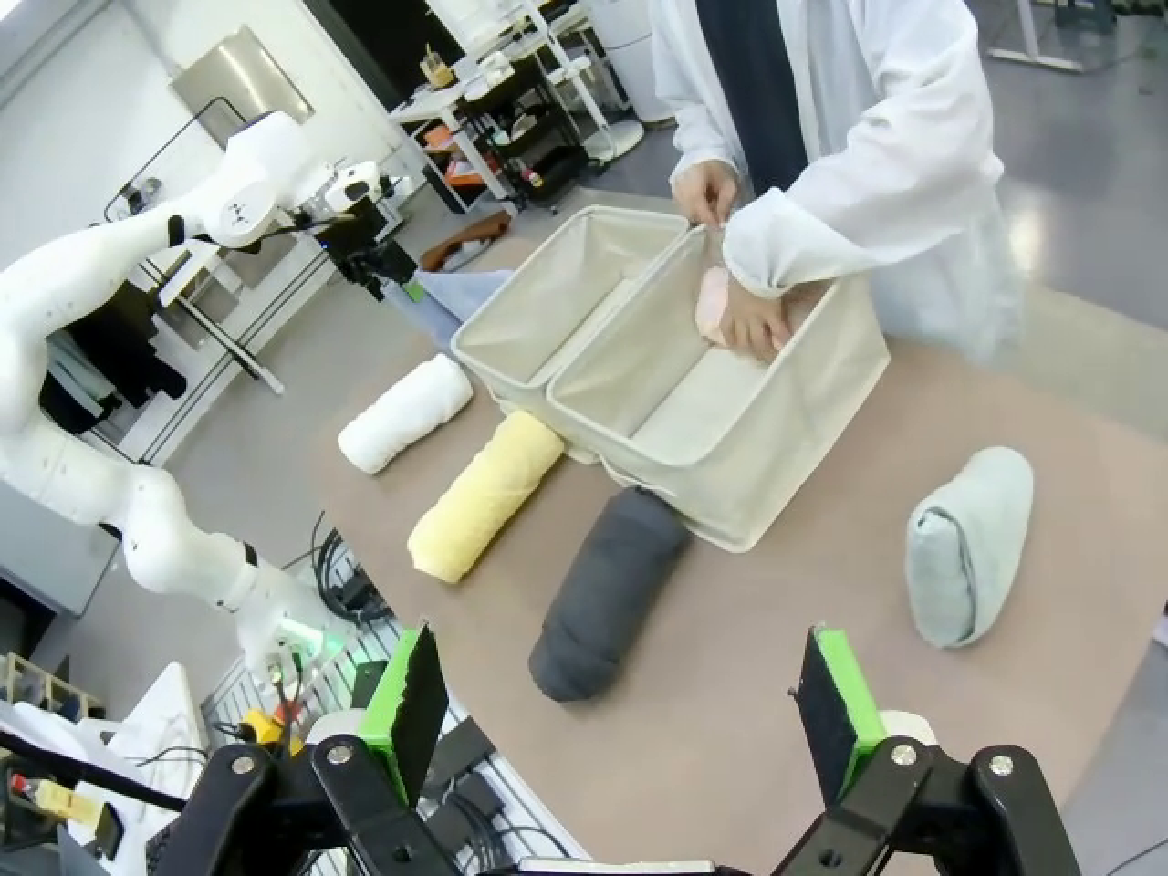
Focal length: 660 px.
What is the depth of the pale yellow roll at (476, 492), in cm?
74.1
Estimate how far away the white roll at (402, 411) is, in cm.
96.1
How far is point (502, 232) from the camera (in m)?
3.30
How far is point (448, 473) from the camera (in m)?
0.89
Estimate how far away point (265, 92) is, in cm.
339.6
